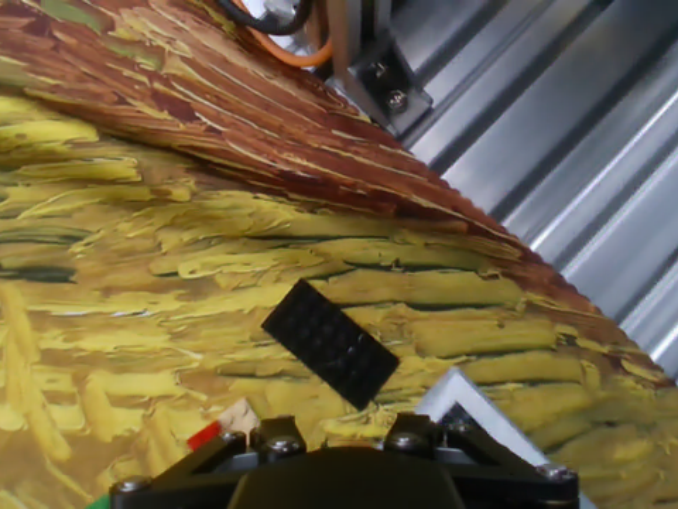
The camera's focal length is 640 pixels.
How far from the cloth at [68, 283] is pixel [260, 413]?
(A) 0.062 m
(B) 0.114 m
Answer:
B
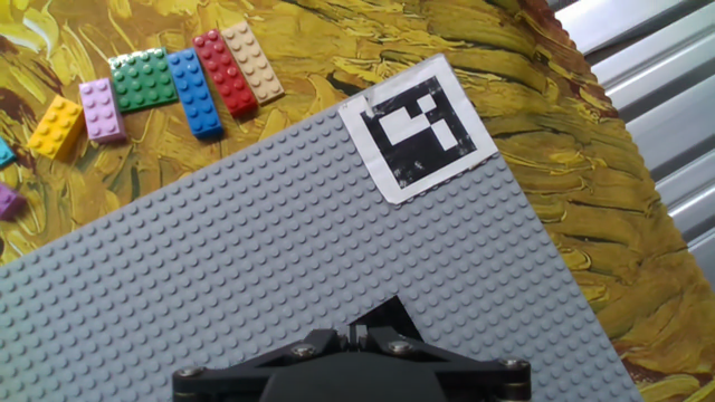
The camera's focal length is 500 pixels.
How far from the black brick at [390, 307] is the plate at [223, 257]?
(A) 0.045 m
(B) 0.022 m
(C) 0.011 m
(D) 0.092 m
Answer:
D
